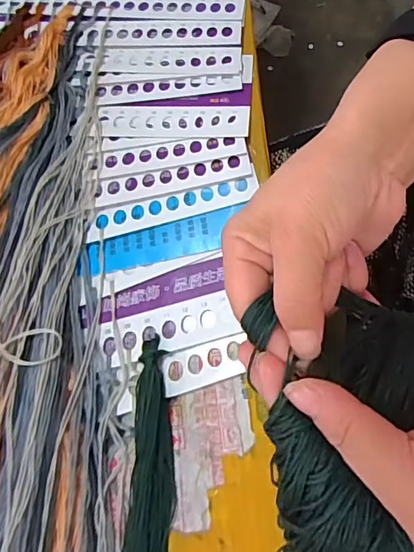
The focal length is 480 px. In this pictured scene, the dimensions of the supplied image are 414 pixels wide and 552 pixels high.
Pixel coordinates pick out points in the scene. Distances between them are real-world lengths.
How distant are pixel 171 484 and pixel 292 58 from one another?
91.6cm

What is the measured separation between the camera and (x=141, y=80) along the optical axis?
0.386 metres

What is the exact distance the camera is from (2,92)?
0.379 m

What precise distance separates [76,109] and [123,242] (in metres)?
0.120

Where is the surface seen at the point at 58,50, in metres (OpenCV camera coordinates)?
(-0.126, -0.192, 0.391)

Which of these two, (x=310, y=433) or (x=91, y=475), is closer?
(x=310, y=433)

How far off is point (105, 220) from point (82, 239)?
0.021 m

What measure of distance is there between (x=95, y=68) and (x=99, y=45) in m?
0.024

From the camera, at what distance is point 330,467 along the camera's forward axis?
19.1cm

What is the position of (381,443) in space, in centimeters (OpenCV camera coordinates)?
(6.3, 5.6, 18.0)

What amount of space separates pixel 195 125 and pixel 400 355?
0.794 feet

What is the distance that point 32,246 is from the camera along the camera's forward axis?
354 mm

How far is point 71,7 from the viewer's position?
1.324 feet

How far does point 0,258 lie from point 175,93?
0.177 metres

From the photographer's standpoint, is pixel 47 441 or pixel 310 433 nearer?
pixel 310 433

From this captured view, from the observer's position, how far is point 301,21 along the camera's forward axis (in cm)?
99.2

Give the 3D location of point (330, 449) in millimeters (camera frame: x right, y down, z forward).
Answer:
(47, 61, 193)

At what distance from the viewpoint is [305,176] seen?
19.4 cm

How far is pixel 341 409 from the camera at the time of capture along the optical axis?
190 mm

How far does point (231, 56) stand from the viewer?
0.378 m
